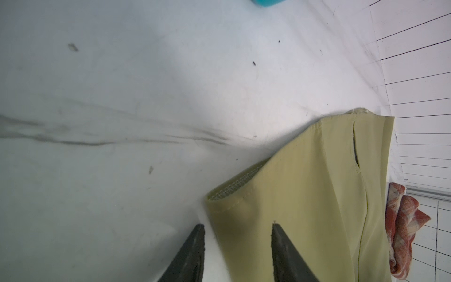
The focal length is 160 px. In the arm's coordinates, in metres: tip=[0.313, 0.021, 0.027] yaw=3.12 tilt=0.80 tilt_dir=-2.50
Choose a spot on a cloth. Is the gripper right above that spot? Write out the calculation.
Cloth: at (315, 189)
Where the gripper would land: (219, 222)
Gap right in the image: about 0.120 m
Gap up in the image: about 0.000 m
Image right, in the arm's axes = (cos(yaw), sin(yaw)) = (cos(3.12), sin(3.12)) = (-1.000, 0.022)
Image up, in the arm's axes = (-sin(yaw), cos(yaw)) = (-0.022, -1.000)
Move = gap right * image right + gap up * image up = 0.120 * (-1.000, 0.022) + 0.000 * (-0.022, -1.000) = (-0.120, 0.003) m
New position = tip + move = (0.313, 0.021) + (-0.120, 0.003) = (0.193, 0.024) m
Length of the move = sqrt((-0.120)^2 + 0.003^2) = 0.120 m
Lined up (within 0.02 m)? 0.120 >= 0.02, so no
